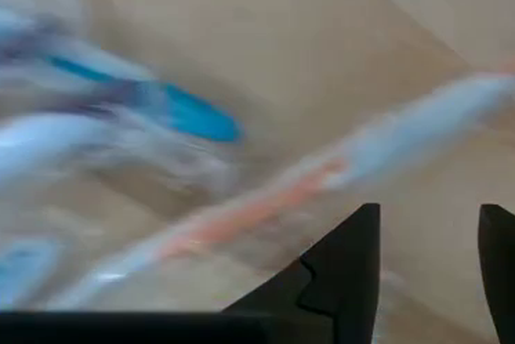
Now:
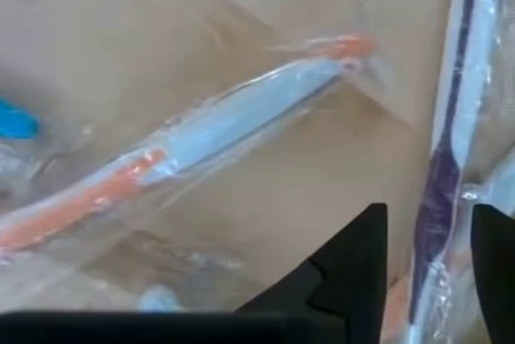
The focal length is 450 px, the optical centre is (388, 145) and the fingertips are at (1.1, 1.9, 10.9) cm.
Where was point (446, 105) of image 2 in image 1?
out of view
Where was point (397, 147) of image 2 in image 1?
out of view
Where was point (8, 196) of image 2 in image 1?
[207, 195]
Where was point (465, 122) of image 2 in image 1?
out of view
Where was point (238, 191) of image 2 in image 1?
[404, 201]
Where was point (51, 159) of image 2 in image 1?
[248, 162]
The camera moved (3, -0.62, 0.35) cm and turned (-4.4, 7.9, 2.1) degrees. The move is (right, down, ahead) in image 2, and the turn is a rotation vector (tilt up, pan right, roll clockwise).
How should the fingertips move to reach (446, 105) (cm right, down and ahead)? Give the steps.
Same point in image 1: out of view, so can't triangulate
Depth ≈ 13.4 cm
Right of the camera = (x − centre x) × depth / focal length = (446 − 388) × 13.4 / 450 = 1.7 cm
Down from the camera = (y − centre y) × depth / focal length = (105 − 145) × 13.4 / 450 = -1.2 cm
From the fingertips = (right, down, depth) − fingertips = (1.7, -1.2, 13.4) − (1.1, 1.9, 10.9) = (0.6, -3.1, 2.5) cm
Is that point where the fingertips would close? no
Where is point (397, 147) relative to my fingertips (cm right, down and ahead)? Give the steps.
Same point in image 1: out of view, so can't triangulate
Depth ≈ 13.8 cm
Right of the camera = (x − centre x) × depth / focal length = (397 − 388) × 13.8 / 450 = 0.3 cm
Down from the camera = (y − centre y) × depth / focal length = (147 − 145) × 13.8 / 450 = 0.1 cm
From the fingertips = (right, down, depth) − fingertips = (0.3, 0.1, 13.8) − (1.1, 1.9, 10.9) = (-0.8, -1.8, 2.9) cm
Is that point where the fingertips would close? no
